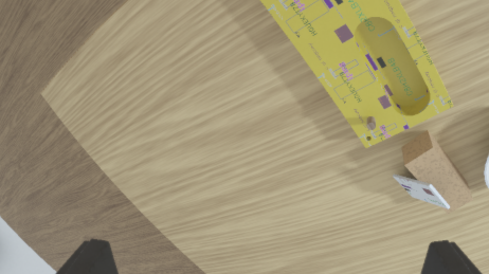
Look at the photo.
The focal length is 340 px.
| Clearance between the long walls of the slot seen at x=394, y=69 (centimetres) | 4.5 cm |
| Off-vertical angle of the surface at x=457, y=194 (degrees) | 90 deg |
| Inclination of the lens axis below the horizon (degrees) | 51 deg |
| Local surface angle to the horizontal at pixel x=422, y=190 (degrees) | 48 deg |
